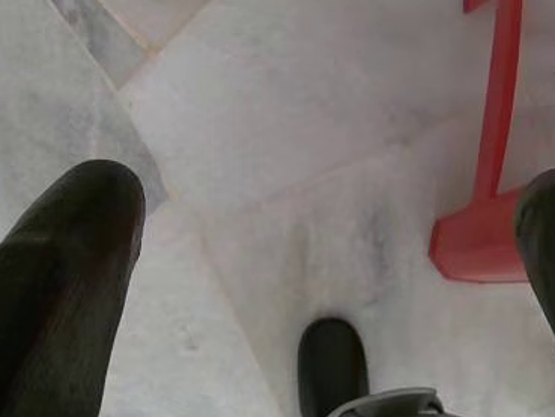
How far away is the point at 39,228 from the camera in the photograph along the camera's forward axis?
7.8cm

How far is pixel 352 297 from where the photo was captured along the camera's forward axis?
648mm

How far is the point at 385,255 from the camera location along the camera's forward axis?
0.649 meters

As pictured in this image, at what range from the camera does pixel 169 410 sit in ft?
2.123

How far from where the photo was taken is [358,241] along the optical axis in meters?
0.651

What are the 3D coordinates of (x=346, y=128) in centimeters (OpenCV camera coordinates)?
(7.5, -8.8, 66.0)

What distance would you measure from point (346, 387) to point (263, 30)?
388 millimetres

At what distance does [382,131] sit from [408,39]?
109 millimetres

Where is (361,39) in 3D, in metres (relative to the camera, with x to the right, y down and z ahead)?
(0.093, -0.188, 0.668)

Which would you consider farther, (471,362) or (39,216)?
(471,362)

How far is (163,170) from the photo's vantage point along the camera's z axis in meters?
0.662

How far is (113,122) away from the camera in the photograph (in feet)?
2.190

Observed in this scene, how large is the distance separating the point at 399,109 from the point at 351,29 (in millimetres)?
105

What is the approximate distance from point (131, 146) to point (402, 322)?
1.136 feet

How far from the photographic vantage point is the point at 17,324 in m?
0.063

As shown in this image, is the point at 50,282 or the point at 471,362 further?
the point at 471,362

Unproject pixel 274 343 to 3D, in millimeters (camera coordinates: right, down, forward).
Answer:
(-4, 141, 647)

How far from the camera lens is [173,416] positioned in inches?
25.46

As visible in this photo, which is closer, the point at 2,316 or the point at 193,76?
the point at 2,316

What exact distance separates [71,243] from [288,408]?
60.4 centimetres

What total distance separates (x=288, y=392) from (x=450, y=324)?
18.4 cm
